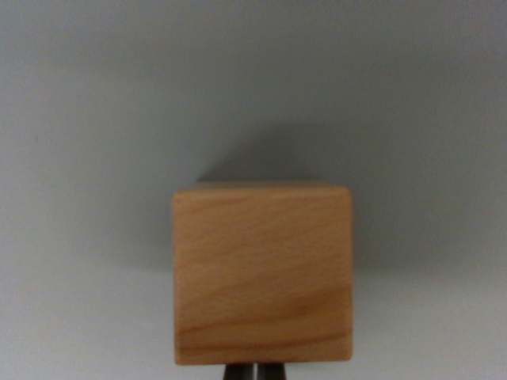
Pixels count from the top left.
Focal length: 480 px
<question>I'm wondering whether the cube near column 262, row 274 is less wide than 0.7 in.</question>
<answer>Nope</answer>
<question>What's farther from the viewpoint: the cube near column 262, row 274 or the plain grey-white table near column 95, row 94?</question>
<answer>plain grey-white table</answer>
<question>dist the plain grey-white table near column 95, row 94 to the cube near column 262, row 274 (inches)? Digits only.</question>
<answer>3.3</answer>
